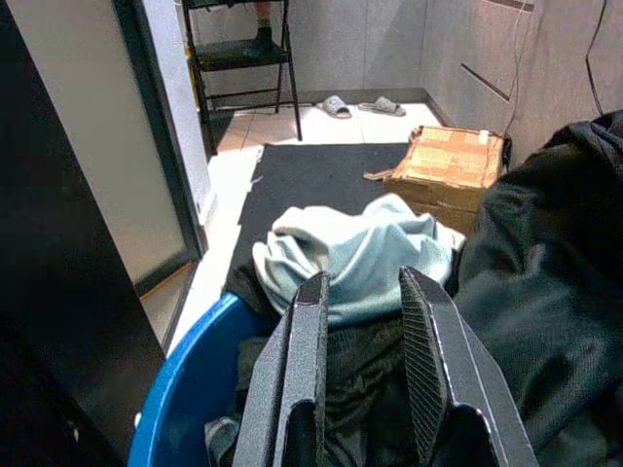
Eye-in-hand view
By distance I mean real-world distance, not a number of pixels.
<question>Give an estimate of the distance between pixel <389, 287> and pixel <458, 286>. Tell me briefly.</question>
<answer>Looks like 4.8 centimeters.</answer>
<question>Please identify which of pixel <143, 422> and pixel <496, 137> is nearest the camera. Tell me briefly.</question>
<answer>Pixel <143, 422>.</answer>
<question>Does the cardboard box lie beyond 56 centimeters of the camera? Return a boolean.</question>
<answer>True</answer>
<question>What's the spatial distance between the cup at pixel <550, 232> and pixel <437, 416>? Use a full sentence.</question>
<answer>I'd need a view that shows the cup, and this one doesn't.</answer>
